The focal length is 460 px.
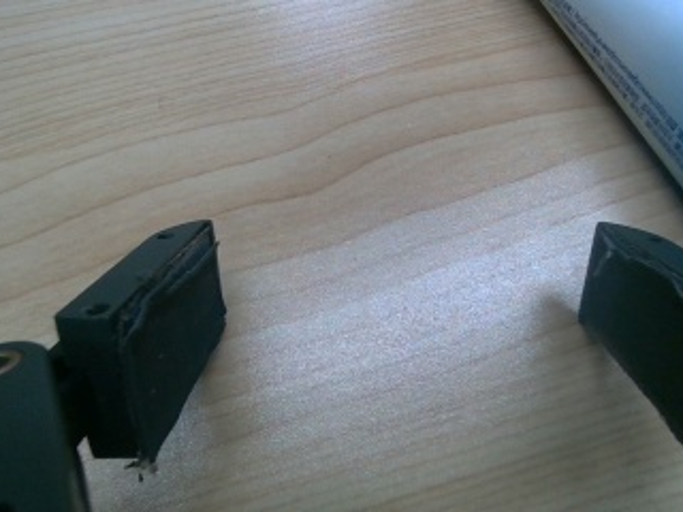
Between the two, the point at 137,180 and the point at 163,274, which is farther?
the point at 137,180

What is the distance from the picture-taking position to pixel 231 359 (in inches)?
4.04

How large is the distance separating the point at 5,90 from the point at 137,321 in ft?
0.361

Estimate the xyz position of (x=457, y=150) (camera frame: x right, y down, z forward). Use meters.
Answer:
(0.031, -0.028, 0.123)

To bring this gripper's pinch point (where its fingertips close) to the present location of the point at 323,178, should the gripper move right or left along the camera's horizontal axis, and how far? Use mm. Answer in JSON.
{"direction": "left", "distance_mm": 22}

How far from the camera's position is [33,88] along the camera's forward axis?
13.6cm

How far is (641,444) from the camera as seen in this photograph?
91 mm

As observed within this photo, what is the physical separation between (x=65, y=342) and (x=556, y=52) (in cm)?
14.5

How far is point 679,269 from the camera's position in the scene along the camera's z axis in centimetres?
6.8

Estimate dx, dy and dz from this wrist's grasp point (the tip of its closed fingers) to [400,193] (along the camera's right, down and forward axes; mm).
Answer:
(-3, -18, 7)

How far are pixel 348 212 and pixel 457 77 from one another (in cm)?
5.5

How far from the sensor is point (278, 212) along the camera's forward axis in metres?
0.117

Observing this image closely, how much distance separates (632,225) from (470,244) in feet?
0.139

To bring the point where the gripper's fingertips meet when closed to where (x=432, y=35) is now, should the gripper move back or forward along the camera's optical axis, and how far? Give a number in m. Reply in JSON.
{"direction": "forward", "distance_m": 0.030}

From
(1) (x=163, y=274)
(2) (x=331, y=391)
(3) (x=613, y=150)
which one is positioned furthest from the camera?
(3) (x=613, y=150)

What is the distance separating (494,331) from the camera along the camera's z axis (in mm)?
102

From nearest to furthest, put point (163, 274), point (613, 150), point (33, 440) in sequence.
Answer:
point (33, 440), point (163, 274), point (613, 150)

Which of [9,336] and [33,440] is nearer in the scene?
[33,440]

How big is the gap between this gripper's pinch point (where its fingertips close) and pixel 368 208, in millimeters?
19

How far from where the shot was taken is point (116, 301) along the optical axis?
6.7 cm

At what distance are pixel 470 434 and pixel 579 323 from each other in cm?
3.6

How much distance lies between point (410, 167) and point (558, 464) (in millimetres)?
77

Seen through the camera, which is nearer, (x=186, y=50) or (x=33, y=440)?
(x=33, y=440)

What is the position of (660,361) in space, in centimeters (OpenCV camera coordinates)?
(5.2, 1.7, 7.1)

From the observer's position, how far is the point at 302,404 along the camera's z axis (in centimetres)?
9.8

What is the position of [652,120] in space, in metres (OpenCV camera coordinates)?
(0.078, -0.034, 0.110)

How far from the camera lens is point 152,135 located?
128 millimetres
